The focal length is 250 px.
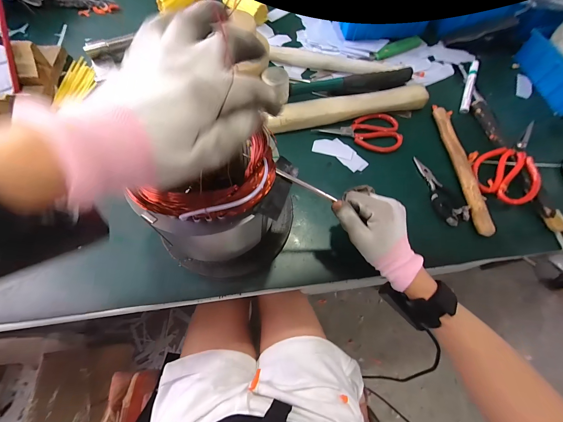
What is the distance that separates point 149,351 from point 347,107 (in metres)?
1.040

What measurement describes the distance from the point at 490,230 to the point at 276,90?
0.397 meters

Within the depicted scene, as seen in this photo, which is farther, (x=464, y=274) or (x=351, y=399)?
(x=464, y=274)

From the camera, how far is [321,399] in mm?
423

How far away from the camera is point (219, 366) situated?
0.460m

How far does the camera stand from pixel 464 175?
1.355 feet

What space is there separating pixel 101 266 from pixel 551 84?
84.3 cm

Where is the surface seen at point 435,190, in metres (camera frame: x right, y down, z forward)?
(0.252, -0.034, 0.416)

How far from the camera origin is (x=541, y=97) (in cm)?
49.4

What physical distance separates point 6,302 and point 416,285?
1.676 feet

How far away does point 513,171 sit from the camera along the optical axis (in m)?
0.412

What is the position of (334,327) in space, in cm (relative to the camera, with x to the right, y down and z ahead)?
(20.7, 45.8, 99.9)

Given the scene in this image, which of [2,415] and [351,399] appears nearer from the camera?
[351,399]

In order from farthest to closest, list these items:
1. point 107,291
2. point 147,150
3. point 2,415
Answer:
point 2,415 → point 107,291 → point 147,150

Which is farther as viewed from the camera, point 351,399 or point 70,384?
point 70,384

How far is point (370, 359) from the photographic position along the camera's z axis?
0.995 meters

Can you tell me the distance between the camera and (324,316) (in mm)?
1021

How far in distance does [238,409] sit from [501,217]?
1.761ft

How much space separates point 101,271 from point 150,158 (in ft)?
1.032

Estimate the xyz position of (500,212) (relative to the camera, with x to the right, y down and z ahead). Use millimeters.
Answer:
(374, 3, 434)

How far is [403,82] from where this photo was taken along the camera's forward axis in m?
0.468

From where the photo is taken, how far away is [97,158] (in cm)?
12.5

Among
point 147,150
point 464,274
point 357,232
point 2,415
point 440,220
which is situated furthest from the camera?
point 464,274
